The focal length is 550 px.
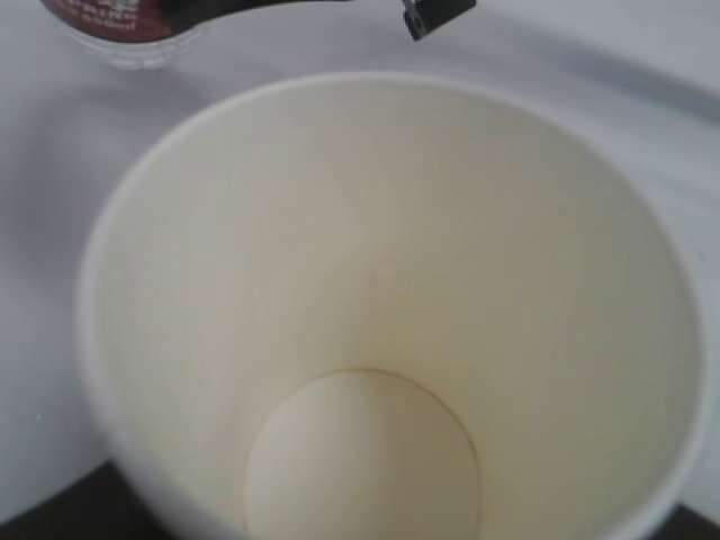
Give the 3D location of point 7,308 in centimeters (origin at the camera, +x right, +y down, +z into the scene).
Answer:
(-12.6, 2.0, 19.9)

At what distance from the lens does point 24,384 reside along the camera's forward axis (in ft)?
0.59

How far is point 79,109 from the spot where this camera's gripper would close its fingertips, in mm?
242

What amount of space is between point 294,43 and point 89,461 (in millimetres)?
280

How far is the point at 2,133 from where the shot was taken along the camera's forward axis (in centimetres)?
26.2

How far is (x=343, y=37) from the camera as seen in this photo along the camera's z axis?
376 millimetres

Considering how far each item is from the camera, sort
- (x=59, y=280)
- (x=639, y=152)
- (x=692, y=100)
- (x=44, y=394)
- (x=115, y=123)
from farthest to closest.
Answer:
(x=692, y=100) > (x=639, y=152) > (x=115, y=123) > (x=59, y=280) > (x=44, y=394)

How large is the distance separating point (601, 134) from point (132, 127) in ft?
0.87

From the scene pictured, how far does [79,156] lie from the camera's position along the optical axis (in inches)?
10.19

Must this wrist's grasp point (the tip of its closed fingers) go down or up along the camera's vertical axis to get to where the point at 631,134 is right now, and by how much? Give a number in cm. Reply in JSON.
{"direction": "up", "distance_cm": 10.7}

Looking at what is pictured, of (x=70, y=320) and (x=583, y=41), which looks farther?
(x=583, y=41)

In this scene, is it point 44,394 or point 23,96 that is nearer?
point 44,394

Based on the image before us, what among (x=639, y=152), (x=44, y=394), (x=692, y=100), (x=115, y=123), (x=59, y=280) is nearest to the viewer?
(x=44, y=394)

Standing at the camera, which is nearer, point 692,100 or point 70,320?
point 70,320

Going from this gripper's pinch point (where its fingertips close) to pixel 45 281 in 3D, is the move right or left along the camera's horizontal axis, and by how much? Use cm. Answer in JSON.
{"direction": "left", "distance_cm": 12.0}

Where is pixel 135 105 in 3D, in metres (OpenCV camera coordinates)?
(-0.117, -0.077, 0.292)

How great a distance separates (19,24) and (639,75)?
1.329ft

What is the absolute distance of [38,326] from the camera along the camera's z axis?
0.20 meters

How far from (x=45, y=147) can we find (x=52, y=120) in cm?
2.2

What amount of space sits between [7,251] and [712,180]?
0.35 meters

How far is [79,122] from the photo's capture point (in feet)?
0.91

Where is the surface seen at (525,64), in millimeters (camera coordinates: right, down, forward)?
(115, -130, 386)

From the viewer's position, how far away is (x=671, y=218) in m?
0.29

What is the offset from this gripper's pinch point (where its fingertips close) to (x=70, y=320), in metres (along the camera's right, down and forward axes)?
(-0.106, -0.011, 0.080)

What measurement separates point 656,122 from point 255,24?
267mm

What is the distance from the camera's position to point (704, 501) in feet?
0.61

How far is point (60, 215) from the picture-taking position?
0.23 m
